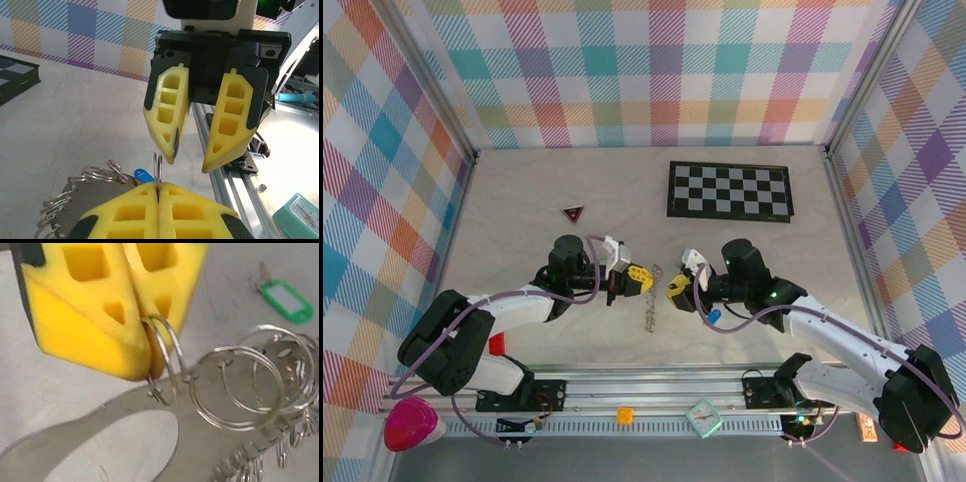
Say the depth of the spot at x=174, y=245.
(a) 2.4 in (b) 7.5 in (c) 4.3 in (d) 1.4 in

c

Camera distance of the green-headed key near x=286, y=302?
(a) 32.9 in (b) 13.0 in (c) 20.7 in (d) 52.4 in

b

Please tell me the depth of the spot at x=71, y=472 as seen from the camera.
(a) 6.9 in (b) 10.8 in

b

